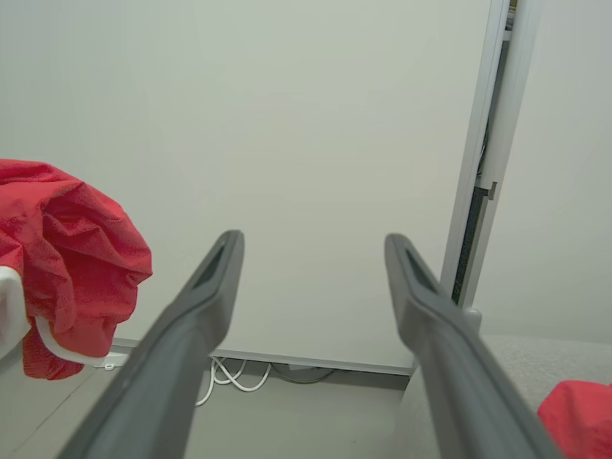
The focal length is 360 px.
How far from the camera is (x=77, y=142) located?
0.69 metres

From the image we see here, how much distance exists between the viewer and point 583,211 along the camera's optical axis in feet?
2.08

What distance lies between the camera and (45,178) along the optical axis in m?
0.22

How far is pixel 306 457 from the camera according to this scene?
664mm

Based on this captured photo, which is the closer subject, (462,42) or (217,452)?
(462,42)

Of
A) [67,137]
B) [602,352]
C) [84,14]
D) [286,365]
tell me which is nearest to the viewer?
[602,352]

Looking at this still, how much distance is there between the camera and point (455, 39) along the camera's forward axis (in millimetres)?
569

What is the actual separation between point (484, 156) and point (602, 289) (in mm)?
367

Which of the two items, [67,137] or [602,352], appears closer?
[602,352]

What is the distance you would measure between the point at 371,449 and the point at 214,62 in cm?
77.3

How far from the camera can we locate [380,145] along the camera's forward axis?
637 millimetres

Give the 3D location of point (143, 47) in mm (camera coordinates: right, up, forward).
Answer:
(-284, 319, 624)

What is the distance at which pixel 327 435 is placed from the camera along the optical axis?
27.99 inches

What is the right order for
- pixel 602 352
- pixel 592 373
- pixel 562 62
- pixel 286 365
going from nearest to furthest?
pixel 592 373, pixel 602 352, pixel 562 62, pixel 286 365

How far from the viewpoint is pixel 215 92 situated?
2.089 feet

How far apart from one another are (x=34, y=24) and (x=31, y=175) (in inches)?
24.49

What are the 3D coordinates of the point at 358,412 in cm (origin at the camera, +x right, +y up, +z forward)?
(11.2, -39.5, 77.0)

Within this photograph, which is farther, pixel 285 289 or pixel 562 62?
pixel 285 289

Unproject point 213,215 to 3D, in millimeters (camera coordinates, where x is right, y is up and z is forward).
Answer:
(-184, 27, 713)

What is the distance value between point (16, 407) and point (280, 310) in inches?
22.64

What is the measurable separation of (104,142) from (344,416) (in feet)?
2.41

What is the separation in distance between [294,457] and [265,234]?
422 millimetres

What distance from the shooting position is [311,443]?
69.6 centimetres
